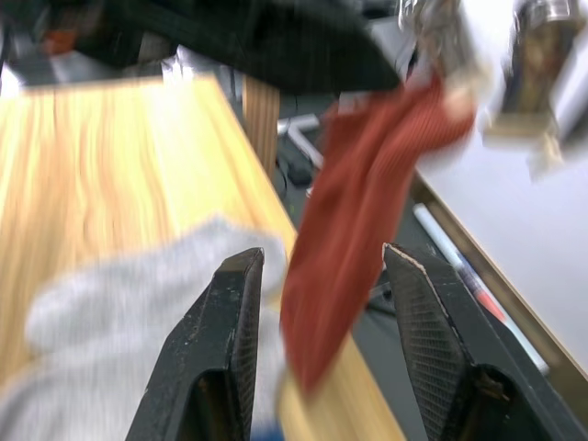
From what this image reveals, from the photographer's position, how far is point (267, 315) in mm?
253

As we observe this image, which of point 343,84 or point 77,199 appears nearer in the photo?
point 343,84

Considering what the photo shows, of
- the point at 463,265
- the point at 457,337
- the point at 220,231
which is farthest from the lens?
the point at 463,265

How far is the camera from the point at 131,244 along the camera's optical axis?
0.295 m

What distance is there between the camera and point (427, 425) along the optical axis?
2.87 inches

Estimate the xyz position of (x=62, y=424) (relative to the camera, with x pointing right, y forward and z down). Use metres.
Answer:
(-0.129, 0.194, 0.113)

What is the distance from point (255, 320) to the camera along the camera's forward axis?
0.083 metres

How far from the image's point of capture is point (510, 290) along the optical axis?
39.62 inches

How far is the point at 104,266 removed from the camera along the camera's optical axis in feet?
0.874

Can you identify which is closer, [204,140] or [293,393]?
[293,393]

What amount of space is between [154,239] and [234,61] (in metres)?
0.229

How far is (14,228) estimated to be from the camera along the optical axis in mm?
302

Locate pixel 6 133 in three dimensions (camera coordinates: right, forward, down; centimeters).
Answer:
(-33.2, 40.5, -9.6)

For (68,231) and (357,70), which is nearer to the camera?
(357,70)

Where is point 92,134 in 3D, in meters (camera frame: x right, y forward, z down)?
(-0.236, 0.409, -0.096)

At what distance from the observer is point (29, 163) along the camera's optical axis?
1.206 feet

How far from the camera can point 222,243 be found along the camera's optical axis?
0.951 ft

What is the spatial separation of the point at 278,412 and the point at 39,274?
206 mm

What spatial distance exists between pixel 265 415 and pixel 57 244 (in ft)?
0.713

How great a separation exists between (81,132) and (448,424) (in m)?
0.463

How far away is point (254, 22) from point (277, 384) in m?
0.203

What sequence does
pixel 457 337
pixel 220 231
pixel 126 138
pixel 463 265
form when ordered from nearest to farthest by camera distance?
pixel 457 337 → pixel 220 231 → pixel 126 138 → pixel 463 265

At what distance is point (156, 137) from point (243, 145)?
0.100 m
